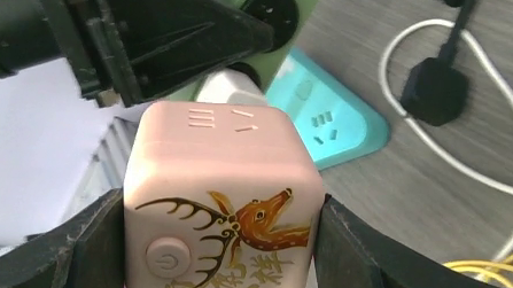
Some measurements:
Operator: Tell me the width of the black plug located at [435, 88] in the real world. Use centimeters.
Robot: roughly 3.8 centimeters
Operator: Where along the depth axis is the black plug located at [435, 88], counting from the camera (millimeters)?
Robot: roughly 285 millimeters
